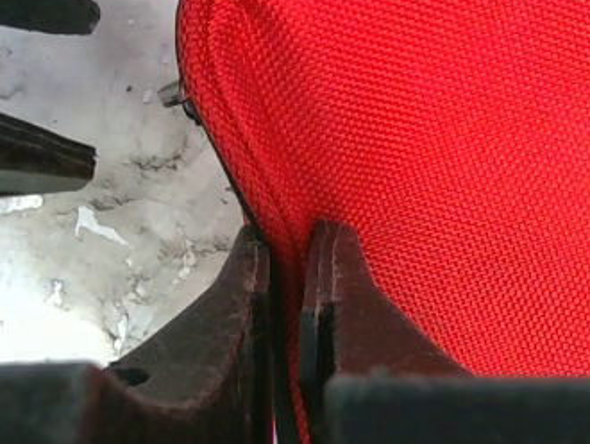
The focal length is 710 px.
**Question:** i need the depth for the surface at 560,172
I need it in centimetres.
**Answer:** 14.6

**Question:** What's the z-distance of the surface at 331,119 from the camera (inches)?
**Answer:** 5.4

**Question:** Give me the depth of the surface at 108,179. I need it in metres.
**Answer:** 0.225

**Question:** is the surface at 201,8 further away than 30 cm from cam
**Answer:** no

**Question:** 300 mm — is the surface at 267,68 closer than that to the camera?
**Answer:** yes

